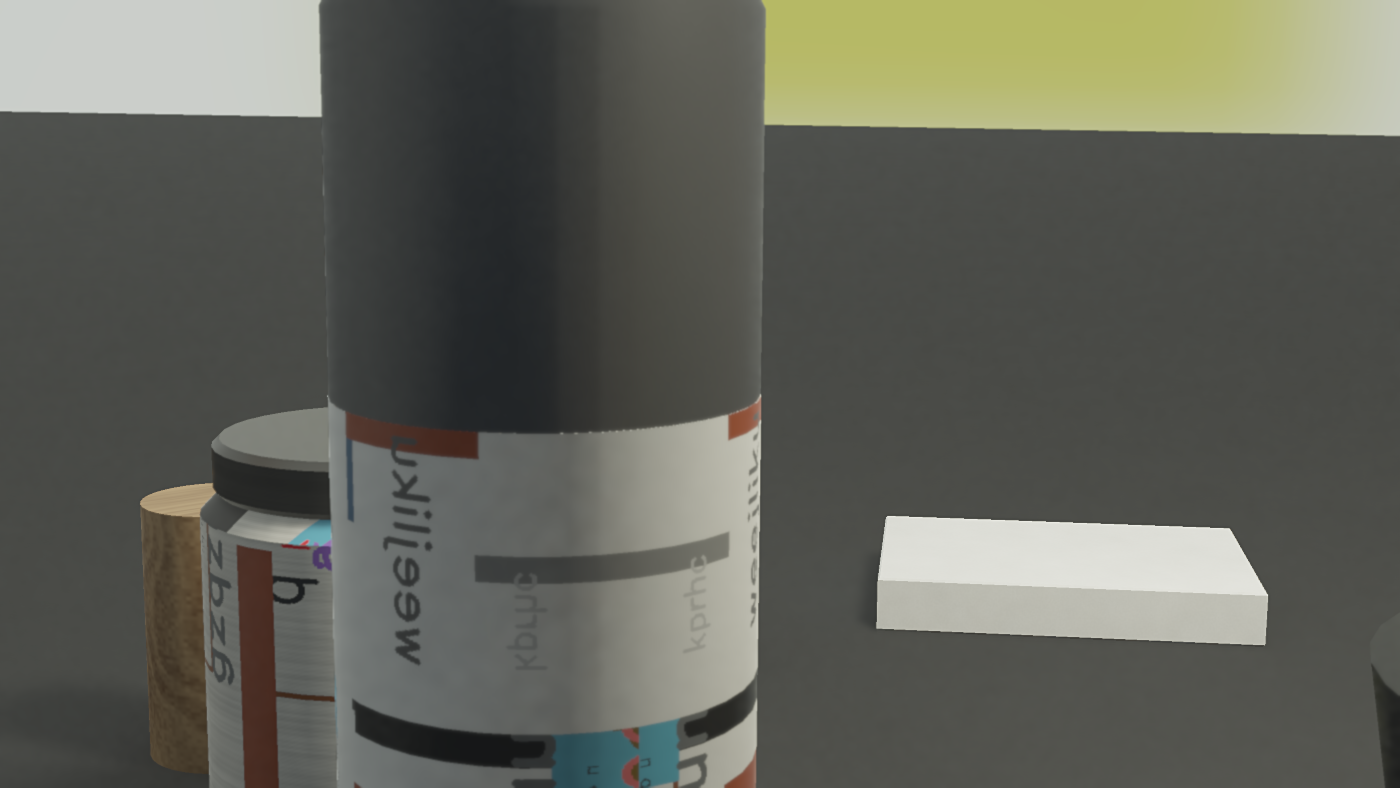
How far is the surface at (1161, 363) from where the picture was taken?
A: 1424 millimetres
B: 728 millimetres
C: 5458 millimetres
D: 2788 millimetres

A

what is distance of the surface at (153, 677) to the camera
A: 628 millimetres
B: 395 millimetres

A

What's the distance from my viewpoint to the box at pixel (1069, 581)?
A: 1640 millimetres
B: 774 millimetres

B

